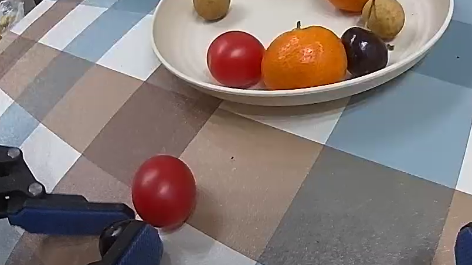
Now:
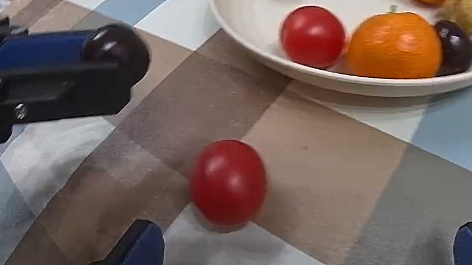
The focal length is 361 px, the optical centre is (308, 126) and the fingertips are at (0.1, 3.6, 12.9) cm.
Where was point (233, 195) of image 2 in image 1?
[165, 201]
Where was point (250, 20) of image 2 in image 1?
[189, 49]
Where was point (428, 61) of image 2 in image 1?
[329, 69]
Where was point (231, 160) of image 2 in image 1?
[162, 172]
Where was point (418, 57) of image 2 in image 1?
[317, 67]
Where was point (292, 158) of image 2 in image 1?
[221, 168]
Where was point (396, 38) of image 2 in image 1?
[297, 52]
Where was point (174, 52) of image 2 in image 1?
[128, 84]
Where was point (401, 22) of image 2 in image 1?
[304, 36]
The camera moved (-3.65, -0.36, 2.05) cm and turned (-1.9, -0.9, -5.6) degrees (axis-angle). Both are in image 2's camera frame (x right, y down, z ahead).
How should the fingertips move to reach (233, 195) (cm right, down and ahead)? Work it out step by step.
In image 1: (165, 201)
Lens distortion: too large to triangulate
Depth ≈ 12.7 cm
Right of the camera = (x − centre x) × depth ÷ focal length = (233 − 308) × 12.7 ÷ 361 = -2.6 cm
Down from the camera = (y − centre y) × depth ÷ focal length = (195 − 126) × 12.7 ÷ 361 = 2.4 cm
From the fingertips = (right, down, depth) − fingertips = (-2.6, 2.4, 12.7) − (0.1, 3.6, 12.9) = (-2.7, -1.2, -0.2) cm
Between the fingers? maybe
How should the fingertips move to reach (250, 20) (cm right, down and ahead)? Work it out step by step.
In image 1: (189, 49)
Lens distortion: too large to triangulate
Depth ≈ 21.7 cm
Right of the camera ≈ -3.6 cm
Down from the camera ≈ -6.6 cm
From the fingertips = (right, down, depth) − fingertips = (-3.6, -6.6, 21.7) − (0.1, 3.6, 12.9) = (-3.7, -10.2, 8.8) cm
Between the fingers? no
